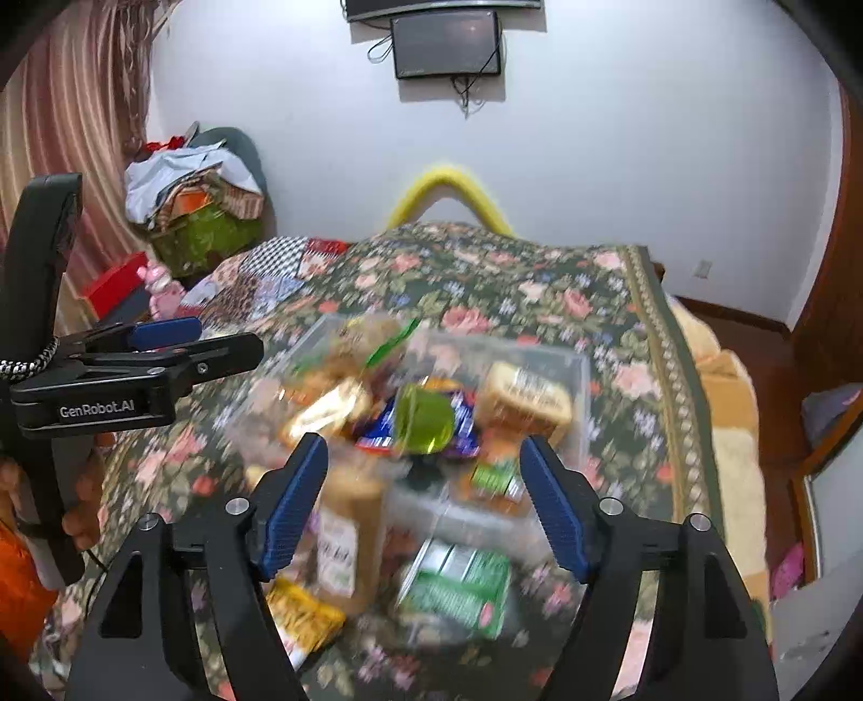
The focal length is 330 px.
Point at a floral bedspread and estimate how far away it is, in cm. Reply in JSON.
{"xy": [597, 300], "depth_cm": 43.7}
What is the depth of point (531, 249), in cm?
66.4
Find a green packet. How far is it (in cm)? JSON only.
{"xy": [457, 583], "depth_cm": 17.1}
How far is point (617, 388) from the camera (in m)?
0.306
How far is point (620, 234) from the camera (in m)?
1.203
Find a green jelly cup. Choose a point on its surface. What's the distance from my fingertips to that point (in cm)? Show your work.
Where the fingertips would meet: at (424, 449), depth ≈ 12.9 cm
Green jelly cup: at (424, 429), depth ≈ 22.1 cm
Forward = object depth − fingertip depth = 22.1 − 12.9 = 9.2 cm
Right of the fingertips ≈ 0.1 cm
Down from the fingertips ≈ 1.1 cm
Total distance = √(forward² + right² + down²) = √(9.2² + 0.1² + 1.1²) = 9.3 cm
